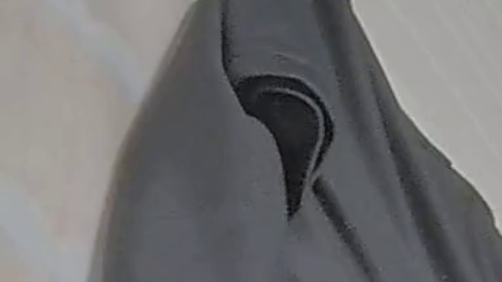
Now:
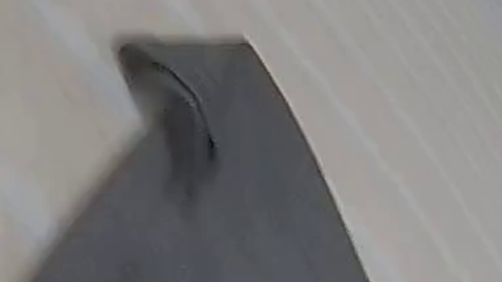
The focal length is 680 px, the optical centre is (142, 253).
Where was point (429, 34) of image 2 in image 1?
out of view
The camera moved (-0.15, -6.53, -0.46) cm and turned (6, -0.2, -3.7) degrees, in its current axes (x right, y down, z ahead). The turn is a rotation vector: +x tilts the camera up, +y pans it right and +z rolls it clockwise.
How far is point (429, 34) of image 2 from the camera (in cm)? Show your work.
Match in image 1: out of view, so can't triangulate
Depth ≈ 59.7 cm
